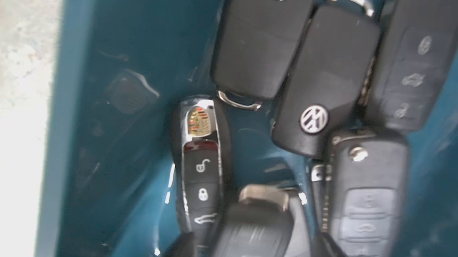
(1) Which way should you move, and how far in each direction, so you point directly at the blurred black car key at x=246, y=250?
Solution: Left by 0.4 centimetres, down by 0.3 centimetres
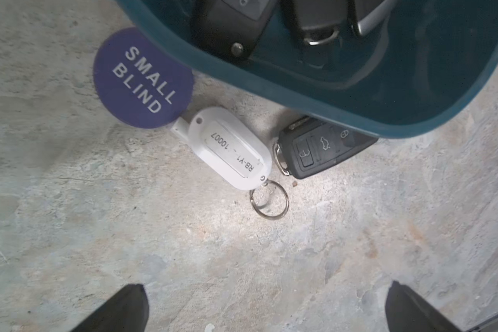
(2) Which way should you move, and how far in each direction, so you point directly at the white key tag?
Solution: Left by 2.1 centimetres, up by 2.2 centimetres
